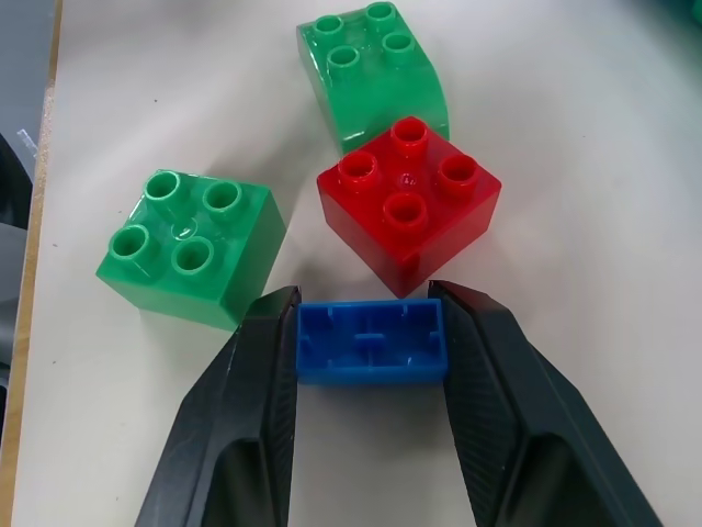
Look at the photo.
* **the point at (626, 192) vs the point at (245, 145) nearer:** the point at (626, 192)
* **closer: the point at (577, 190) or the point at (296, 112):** the point at (577, 190)
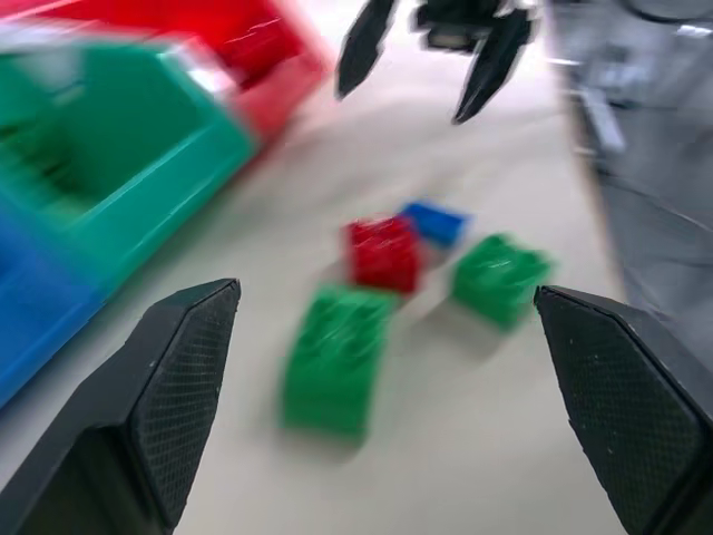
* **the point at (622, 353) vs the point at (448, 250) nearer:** the point at (622, 353)
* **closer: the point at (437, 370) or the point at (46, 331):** the point at (46, 331)
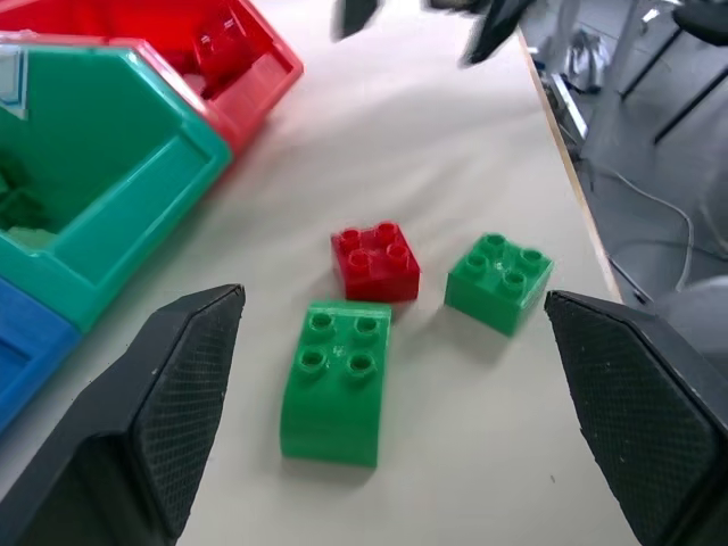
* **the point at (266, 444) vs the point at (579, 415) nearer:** the point at (579, 415)
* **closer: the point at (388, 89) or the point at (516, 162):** the point at (516, 162)
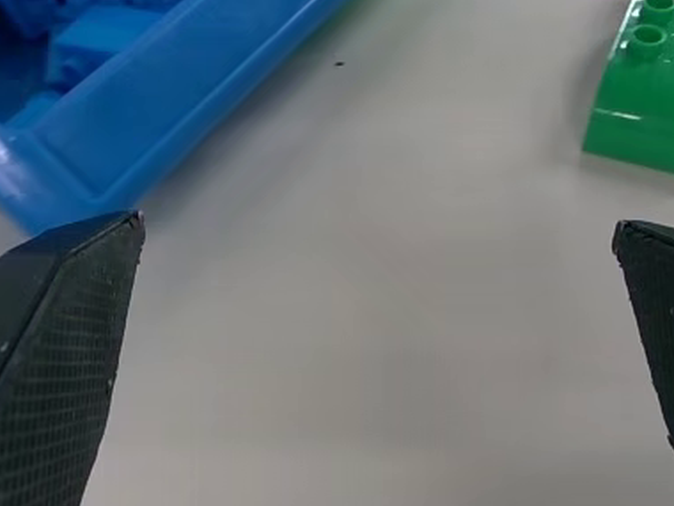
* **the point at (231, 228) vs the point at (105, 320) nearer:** the point at (105, 320)
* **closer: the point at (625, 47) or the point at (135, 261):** the point at (135, 261)
